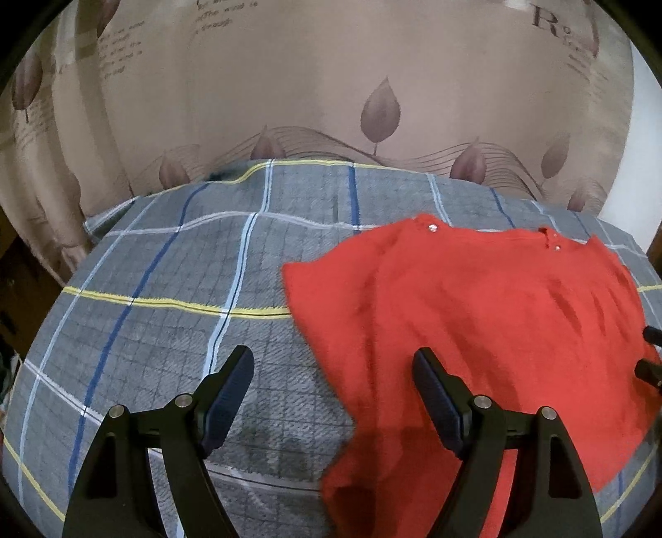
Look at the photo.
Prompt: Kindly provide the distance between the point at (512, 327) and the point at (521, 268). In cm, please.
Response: 7.8 centimeters.

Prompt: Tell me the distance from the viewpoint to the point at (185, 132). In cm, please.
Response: 26.4 centimeters.

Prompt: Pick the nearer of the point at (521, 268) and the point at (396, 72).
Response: The point at (521, 268).

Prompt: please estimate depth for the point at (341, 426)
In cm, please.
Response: 12.1 centimeters.

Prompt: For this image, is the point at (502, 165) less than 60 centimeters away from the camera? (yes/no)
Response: Yes.

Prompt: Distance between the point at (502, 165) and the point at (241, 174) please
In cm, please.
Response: 37.3 centimeters.

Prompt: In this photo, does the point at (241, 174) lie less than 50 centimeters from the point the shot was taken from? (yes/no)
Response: Yes.

